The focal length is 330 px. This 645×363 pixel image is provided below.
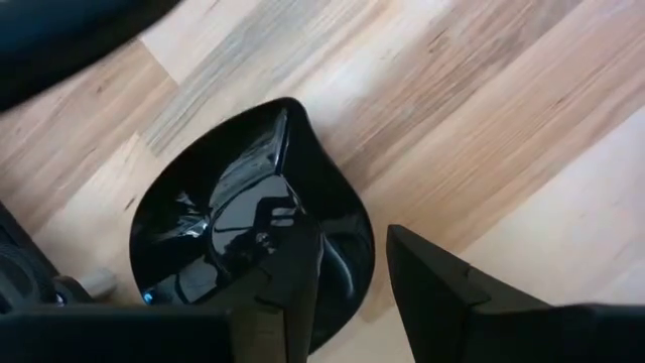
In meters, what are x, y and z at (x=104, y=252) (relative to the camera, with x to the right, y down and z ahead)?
(-0.101, 0.031, 0.147)

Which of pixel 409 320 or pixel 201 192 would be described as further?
pixel 201 192

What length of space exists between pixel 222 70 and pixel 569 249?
15.9 cm

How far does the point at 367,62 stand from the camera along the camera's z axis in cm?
13.1

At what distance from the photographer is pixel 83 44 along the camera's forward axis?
0.462 feet

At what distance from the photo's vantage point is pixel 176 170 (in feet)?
0.373

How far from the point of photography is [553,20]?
0.124 m

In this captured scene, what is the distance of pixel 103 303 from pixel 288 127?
4.81 inches

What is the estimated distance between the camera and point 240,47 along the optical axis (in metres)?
0.136

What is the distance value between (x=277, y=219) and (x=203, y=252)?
29 mm

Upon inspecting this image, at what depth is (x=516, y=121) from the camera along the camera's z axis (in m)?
0.127

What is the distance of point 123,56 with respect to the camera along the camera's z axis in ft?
0.463

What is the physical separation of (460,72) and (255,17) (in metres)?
0.086

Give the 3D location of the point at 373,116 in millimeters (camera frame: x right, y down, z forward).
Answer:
(20, -28, 132)

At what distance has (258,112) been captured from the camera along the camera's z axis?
110 mm

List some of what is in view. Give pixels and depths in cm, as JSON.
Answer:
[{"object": "leaf-shaped dish", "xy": [243, 227], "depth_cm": 11.0}]

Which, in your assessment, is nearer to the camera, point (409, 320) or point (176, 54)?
point (409, 320)
